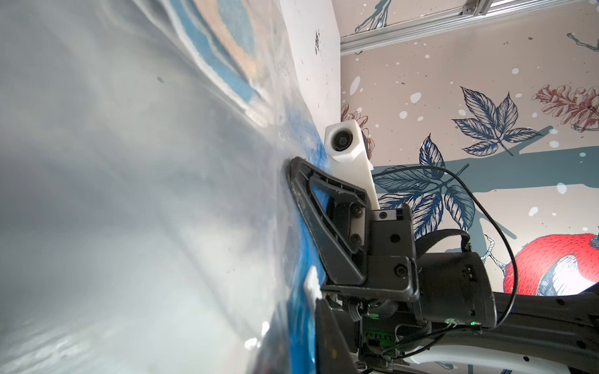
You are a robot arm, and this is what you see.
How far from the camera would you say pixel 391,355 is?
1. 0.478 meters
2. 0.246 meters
2
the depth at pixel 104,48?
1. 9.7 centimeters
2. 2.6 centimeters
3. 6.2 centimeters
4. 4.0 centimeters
1
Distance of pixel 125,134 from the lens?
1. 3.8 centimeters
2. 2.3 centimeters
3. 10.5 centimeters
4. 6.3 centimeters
3
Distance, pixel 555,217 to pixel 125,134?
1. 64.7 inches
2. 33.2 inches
2
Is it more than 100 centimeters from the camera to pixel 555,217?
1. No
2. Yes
1
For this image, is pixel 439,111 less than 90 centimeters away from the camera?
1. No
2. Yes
2
